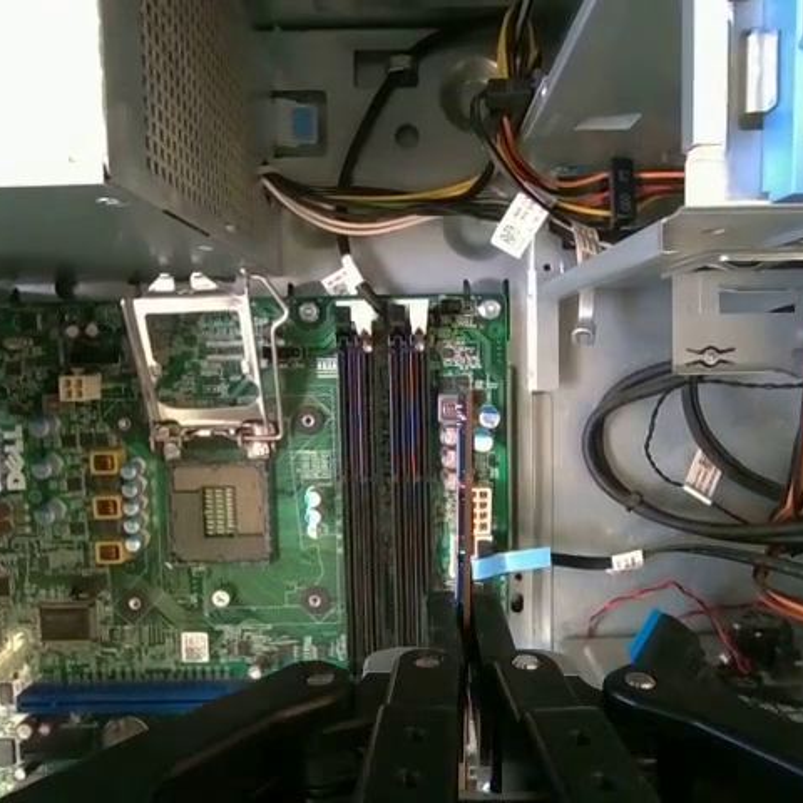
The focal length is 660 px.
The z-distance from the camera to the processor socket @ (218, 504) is 268 mm.
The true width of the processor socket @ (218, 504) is 40 mm.
